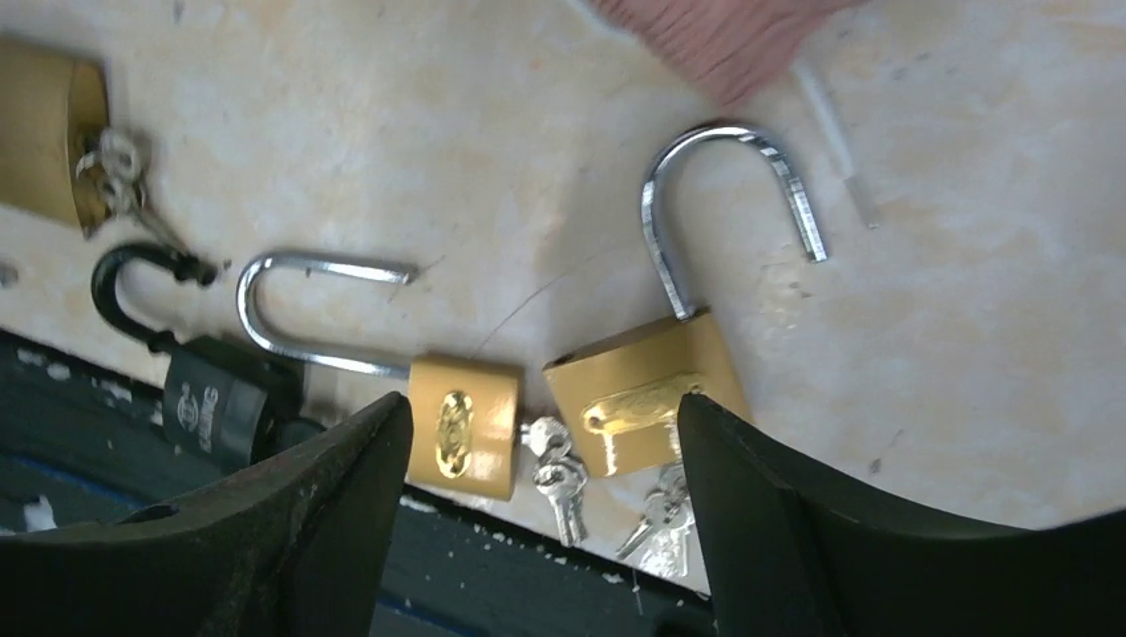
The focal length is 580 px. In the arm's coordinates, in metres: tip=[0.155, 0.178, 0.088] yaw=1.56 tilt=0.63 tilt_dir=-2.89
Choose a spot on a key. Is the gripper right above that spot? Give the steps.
Key: pixel (561, 474)
Going straight down, the gripper lands at: (589, 324)
Gap right in the picture ~ -0.011 m
Gap up in the picture ~ -0.067 m
Picture right, in the arm's axes = (cos(yaw), sin(yaw)) = (cos(1.56), sin(1.56)) = (0.011, 1.000)
Picture up, in the arm's axes = (-sin(yaw), cos(yaw)) = (-1.000, 0.011)
Move = gap right * picture right + gap up * picture up = -0.011 * (0.011, 1.000) + (-0.067) * (-1.000, 0.011) = (0.067, -0.012) m
Target = tip + move = (0.155, 0.178) + (0.067, -0.012) = (0.222, 0.166) m
Distance to move = sqrt(0.067**2 + (-0.012)**2) = 0.068 m
Lined up (within 0.02 m)? 0.068 >= 0.02, so no
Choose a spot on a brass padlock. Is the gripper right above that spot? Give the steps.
Brass padlock: pixel (619, 381)
Going straight down, the gripper lands at: (589, 324)
Gap right in the picture ~ 0.013 m
Gap up in the picture ~ -0.017 m
Picture right, in the arm's axes = (cos(yaw), sin(yaw)) = (cos(1.56), sin(1.56)) = (0.011, 1.000)
Picture up, in the arm's axes = (-sin(yaw), cos(yaw)) = (-1.000, 0.011)
Move = gap right * picture right + gap up * picture up = 0.013 * (0.011, 1.000) + (-0.017) * (-1.000, 0.011) = (0.017, 0.013) m
Target = tip + move = (0.155, 0.178) + (0.017, 0.013) = (0.172, 0.191) m
Distance to move = sqrt(0.017**2 + 0.013**2) = 0.021 m
Lined up (within 0.02 m)? 0.021 >= 0.02, so no
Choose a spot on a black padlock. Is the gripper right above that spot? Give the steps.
Black padlock: pixel (233, 390)
Going straight down, the gripper lands at: (589, 324)
Gap right in the picture ~ -0.142 m
Gap up in the picture ~ -0.029 m
Picture right, in the arm's axes = (cos(yaw), sin(yaw)) = (cos(1.56), sin(1.56)) = (0.011, 1.000)
Picture up, in the arm's axes = (-sin(yaw), cos(yaw)) = (-1.000, 0.011)
Move = gap right * picture right + gap up * picture up = -0.142 * (0.011, 1.000) + (-0.029) * (-1.000, 0.011) = (0.027, -0.142) m
Target = tip + move = (0.155, 0.178) + (0.027, -0.142) = (0.182, 0.036) m
Distance to move = sqrt(0.027**2 + (-0.142)**2) = 0.145 m
Lined up (within 0.02 m)? 0.145 >= 0.02, so no
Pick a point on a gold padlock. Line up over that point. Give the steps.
Gold padlock: pixel (52, 85)
Going straight down, the gripper lands at: (589, 324)
Gap right in the picture ~ -0.201 m
Gap up in the picture ~ 0.088 m
Picture right, in the arm's axes = (cos(yaw), sin(yaw)) = (cos(1.56), sin(1.56)) = (0.011, 1.000)
Picture up, in the arm's axes = (-sin(yaw), cos(yaw)) = (-1.000, 0.011)
Move = gap right * picture right + gap up * picture up = -0.201 * (0.011, 1.000) + 0.088 * (-1.000, 0.011) = (-0.090, -0.200) m
Target = tip + move = (0.155, 0.178) + (-0.090, -0.200) = (0.065, -0.022) m
Distance to move = sqrt((-0.090)**2 + (-0.200)**2) = 0.219 m
Already lined up (within 0.02 m)? 0.219 >= 0.02, so no
